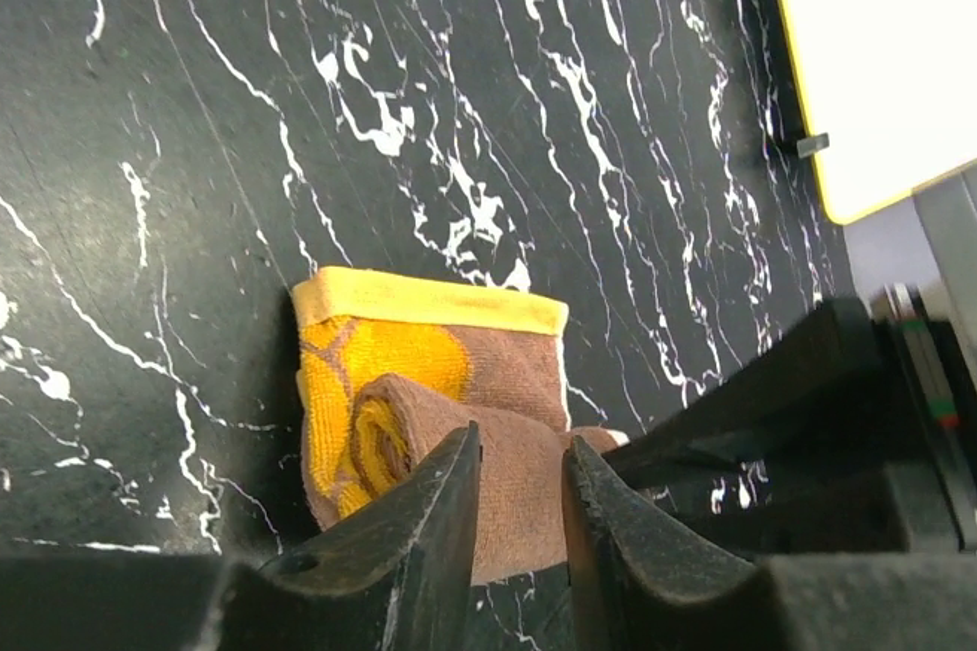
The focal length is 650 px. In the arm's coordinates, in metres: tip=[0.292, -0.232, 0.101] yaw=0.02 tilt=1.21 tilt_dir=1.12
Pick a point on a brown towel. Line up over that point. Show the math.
Brown towel: pixel (408, 416)
Going straight down, the gripper lands at: (376, 443)
Offset right in the image ≈ 0.002 m
Offset up in the image ≈ 0.008 m
Image right, in the arm's axes = (cos(yaw), sin(yaw)) = (cos(0.02), sin(0.02)) = (1.000, 0.020)
Image up, in the arm's axes = (-sin(yaw), cos(yaw)) = (-0.020, 1.000)
Move = offset right * image right + offset up * image up = 0.002 * (1.000, 0.020) + 0.008 * (-0.020, 1.000) = (0.002, 0.008) m
New position = tip + move = (0.292, -0.232) + (0.002, 0.008) = (0.294, -0.224) m
Length of the move = sqrt(0.002^2 + 0.008^2) = 0.008 m
Lined up before moving (within 0.02 m)? 0.008 < 0.02, so yes
